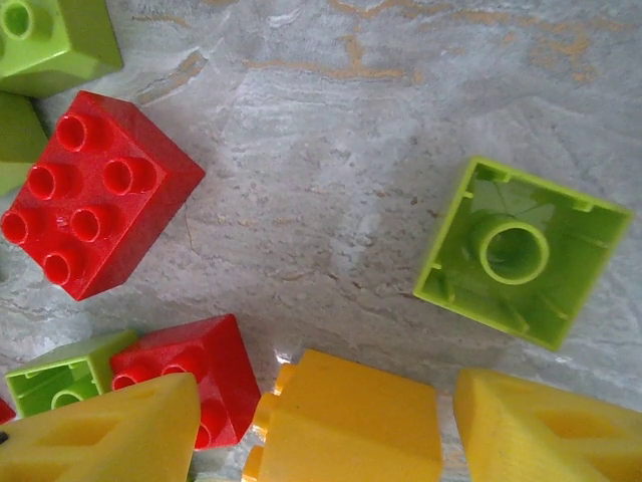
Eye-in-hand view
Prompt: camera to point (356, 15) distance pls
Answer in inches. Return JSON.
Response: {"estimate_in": 3.9}

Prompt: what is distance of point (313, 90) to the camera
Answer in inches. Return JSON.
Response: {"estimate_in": 4.1}

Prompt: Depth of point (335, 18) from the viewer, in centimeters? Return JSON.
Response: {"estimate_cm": 10.0}

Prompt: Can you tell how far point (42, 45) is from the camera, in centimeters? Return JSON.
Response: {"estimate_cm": 9.6}

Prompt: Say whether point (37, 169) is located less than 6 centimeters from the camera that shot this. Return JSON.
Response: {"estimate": false}

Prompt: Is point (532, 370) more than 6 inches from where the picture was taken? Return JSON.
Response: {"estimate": false}

